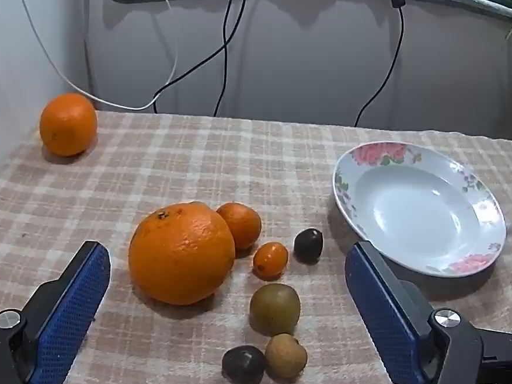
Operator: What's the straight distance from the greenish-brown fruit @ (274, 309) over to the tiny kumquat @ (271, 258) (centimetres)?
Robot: 4.9
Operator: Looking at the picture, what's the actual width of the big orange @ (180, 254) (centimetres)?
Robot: 7.2
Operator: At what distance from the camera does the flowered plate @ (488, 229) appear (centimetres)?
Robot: 26.5
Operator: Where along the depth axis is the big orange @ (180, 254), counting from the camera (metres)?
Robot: 0.211
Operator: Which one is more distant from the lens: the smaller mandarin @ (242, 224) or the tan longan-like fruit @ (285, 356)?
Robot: smaller mandarin
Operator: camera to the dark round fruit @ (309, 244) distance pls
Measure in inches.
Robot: 10.5
